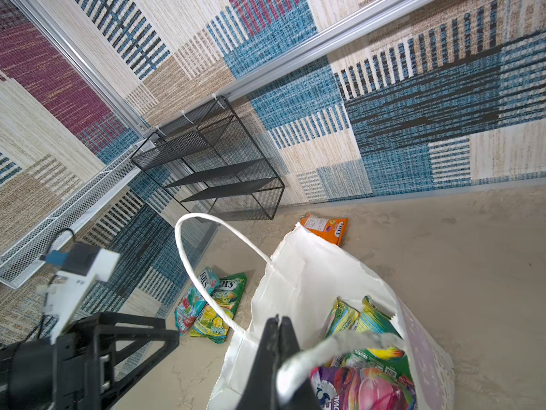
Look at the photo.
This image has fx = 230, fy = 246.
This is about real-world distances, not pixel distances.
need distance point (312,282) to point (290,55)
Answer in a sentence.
Taking depth into account, point (312,282) and point (290,55) are 0.373 m apart.
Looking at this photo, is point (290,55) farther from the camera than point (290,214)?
no
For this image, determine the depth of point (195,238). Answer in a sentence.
Point (195,238) has a depth from the camera of 0.932 m.
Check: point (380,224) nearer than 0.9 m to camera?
yes
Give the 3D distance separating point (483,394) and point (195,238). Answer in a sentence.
Taking depth into account, point (483,394) and point (195,238) are 0.870 m apart.
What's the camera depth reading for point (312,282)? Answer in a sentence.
Point (312,282) has a depth from the camera of 0.309 m.
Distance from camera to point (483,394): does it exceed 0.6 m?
no
